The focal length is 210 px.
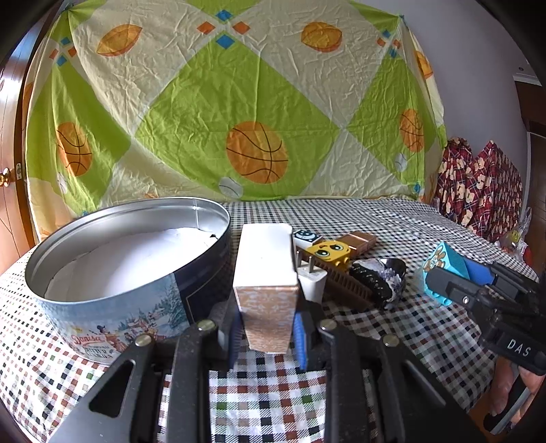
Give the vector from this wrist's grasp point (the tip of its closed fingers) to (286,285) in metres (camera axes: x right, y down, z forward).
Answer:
(0.008, -0.015, -0.054)

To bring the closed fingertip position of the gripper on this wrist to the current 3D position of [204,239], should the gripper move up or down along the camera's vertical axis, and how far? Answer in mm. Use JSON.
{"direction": "up", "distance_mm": 26}

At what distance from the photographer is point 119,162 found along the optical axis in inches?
16.39

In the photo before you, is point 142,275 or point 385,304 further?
point 142,275

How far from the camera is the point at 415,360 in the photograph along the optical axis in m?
0.051

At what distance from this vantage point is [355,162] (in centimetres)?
55.0

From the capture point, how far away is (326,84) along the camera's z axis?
443 millimetres

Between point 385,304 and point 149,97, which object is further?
point 149,97

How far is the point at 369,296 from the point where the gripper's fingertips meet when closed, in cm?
11.7

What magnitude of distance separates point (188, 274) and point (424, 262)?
33.0 centimetres

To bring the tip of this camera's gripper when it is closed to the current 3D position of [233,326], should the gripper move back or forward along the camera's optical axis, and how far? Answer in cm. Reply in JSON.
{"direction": "back", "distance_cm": 5.1}

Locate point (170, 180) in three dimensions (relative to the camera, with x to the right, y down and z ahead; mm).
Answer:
(-246, -135, 481)

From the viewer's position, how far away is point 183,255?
267 mm

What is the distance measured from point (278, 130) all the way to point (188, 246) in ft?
1.179

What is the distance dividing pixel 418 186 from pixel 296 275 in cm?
77.5

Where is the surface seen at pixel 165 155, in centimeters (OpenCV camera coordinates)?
(-24.9, -19.1, 44.5)

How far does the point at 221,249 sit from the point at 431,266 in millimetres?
180

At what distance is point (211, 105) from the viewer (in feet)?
1.347

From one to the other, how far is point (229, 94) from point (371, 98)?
1.369 feet

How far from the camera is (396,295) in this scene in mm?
164

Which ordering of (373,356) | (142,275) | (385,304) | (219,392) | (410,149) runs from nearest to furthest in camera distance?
(373,356)
(219,392)
(385,304)
(142,275)
(410,149)

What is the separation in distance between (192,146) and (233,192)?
0.161 m

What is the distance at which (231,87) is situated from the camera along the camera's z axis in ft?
1.321

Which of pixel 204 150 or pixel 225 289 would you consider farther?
pixel 204 150

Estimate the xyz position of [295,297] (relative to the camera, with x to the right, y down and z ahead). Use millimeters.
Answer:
(11, 26, 80)

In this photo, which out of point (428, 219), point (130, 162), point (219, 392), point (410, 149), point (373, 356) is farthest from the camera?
point (410, 149)

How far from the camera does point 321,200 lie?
22.61 inches
